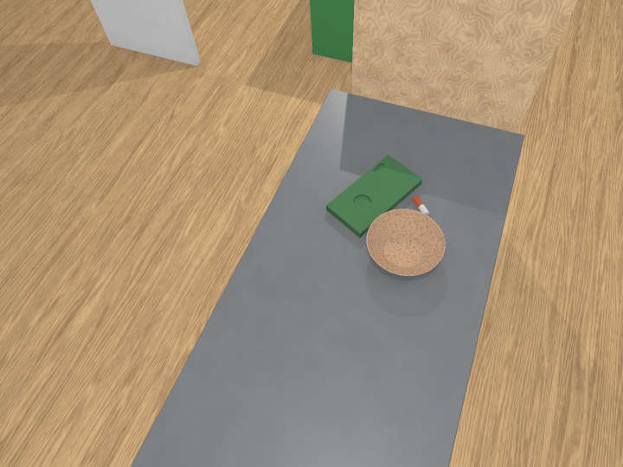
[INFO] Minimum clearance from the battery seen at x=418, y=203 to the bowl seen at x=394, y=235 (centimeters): 3.2
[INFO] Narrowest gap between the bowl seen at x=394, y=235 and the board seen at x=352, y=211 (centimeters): 1.6
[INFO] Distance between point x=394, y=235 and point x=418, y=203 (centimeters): 9.5
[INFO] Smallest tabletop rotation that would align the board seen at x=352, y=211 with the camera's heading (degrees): 51
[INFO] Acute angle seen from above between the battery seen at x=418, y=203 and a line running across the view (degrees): 65
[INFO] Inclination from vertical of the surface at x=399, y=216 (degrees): 40
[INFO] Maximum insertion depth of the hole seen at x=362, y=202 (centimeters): 0.5
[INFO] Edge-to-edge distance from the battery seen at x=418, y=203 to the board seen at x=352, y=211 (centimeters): 1.4
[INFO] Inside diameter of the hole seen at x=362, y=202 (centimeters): 4.1
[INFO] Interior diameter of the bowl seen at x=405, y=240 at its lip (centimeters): 15.5
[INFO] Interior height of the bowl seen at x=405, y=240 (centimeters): 3.8
